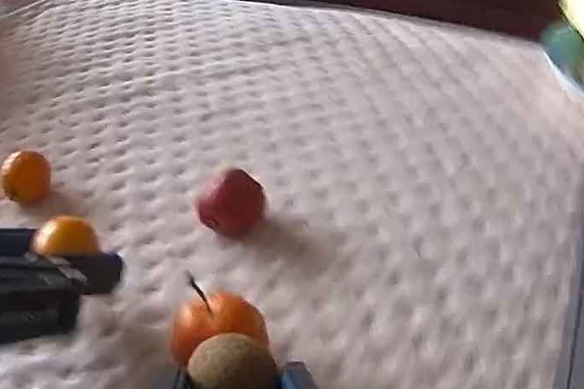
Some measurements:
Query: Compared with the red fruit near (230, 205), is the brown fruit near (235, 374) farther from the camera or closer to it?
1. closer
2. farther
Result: 1.
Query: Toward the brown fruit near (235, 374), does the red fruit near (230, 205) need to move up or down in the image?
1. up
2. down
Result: 2.
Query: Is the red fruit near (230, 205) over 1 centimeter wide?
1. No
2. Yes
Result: 2.
